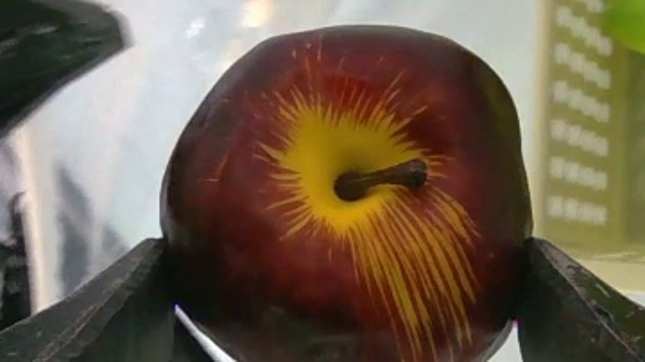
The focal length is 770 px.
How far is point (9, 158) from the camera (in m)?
0.61
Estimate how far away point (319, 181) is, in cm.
12.8
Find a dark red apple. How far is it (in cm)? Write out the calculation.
Pixel: (343, 189)
Edge pixels: (166, 239), (527, 194)
Apparent size = sqrt((527 - 166)^2 + (239 - 194)^2) = 364 px
True size: about 6.2 cm
Distance from the camera = focal length * true size / apparent size = 770 * 6.2 / 364 = 13.1 cm
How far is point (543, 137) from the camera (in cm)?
28.7
